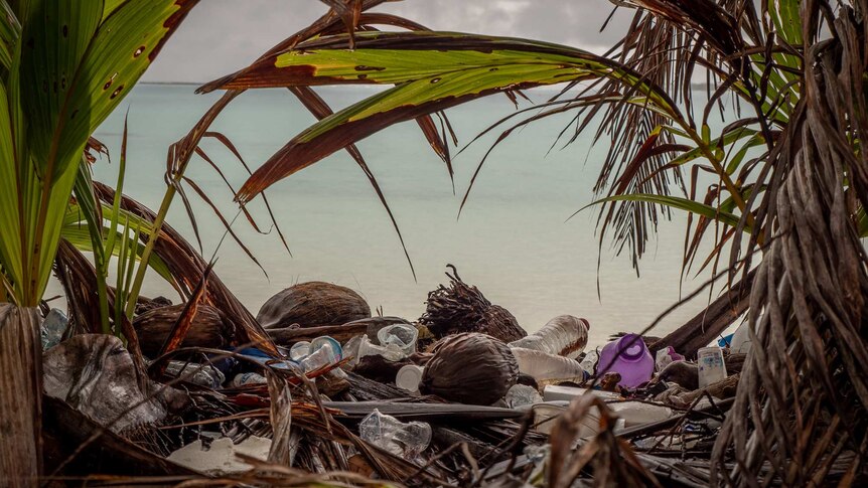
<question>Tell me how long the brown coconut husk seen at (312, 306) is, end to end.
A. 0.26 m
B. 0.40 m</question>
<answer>A</answer>
